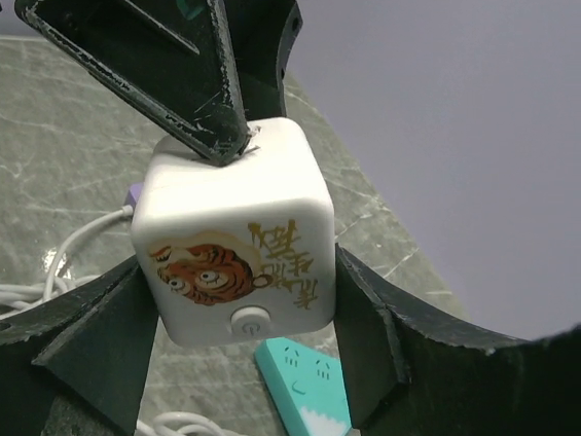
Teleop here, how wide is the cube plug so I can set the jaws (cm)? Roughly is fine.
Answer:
5 cm
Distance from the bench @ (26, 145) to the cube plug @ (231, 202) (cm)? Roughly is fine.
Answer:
50 cm
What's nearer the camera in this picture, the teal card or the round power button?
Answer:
The round power button
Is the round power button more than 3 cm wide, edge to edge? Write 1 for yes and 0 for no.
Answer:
0
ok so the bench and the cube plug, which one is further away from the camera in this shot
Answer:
The bench
